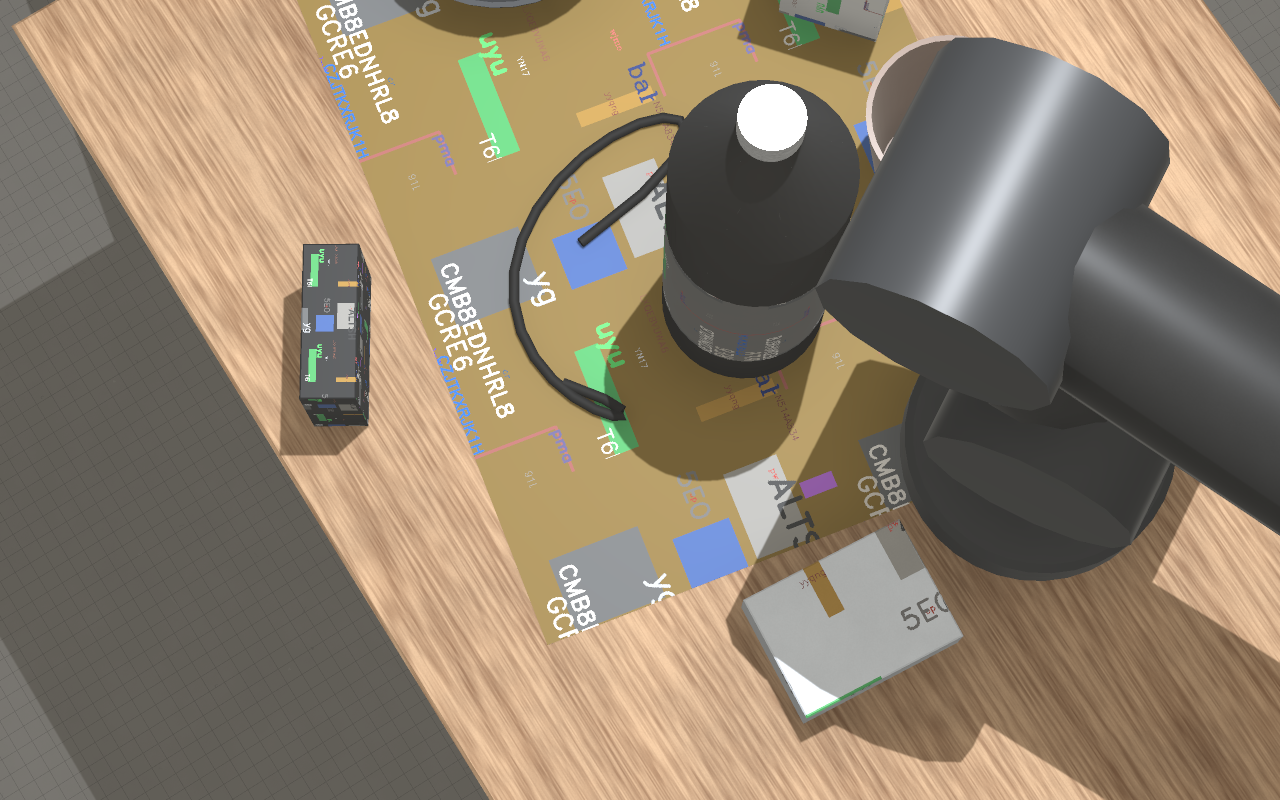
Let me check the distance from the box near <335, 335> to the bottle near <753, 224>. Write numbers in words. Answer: Twenty-eight centimetres
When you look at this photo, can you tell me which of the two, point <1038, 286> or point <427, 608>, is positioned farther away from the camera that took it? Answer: Point <427, 608>
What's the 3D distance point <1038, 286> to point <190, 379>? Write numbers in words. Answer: One hundred twenty-nine centimetres
